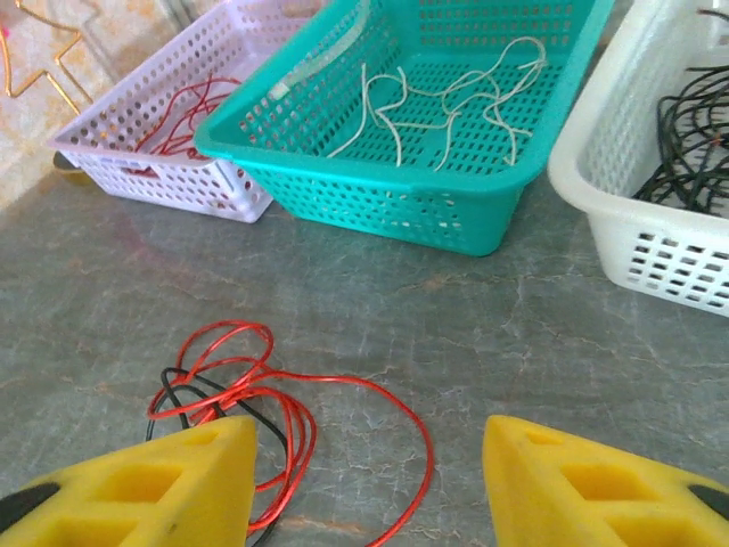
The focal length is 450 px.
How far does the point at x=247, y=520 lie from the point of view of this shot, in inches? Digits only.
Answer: 3.5
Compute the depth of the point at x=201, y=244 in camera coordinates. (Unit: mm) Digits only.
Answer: 426
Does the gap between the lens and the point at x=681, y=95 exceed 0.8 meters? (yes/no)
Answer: no
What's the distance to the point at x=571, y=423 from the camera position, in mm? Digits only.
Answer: 246
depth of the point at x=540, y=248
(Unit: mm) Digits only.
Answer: 323
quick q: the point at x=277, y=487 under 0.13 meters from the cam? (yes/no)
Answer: no
